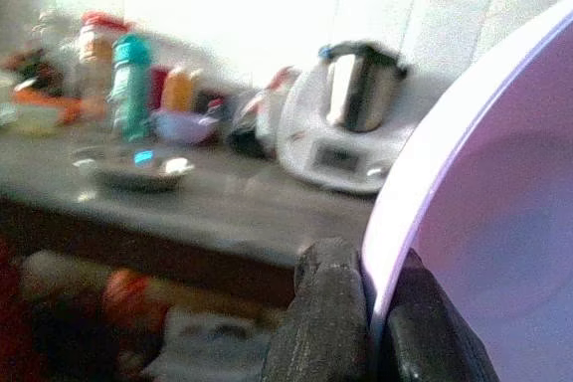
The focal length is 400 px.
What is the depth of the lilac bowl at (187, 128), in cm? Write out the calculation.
Actual size: about 13.7 cm
Opposite edges: (153, 125), (214, 131)
Size in the image = sqrt((214 - 153)^2 + (131 - 125)^2) = 61 px
Distance = focal length * actual size / size in the image = 400 * 13.7 / 61 = 89.8 cm
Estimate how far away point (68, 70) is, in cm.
103.0
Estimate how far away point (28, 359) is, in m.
0.902
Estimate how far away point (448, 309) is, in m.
0.067
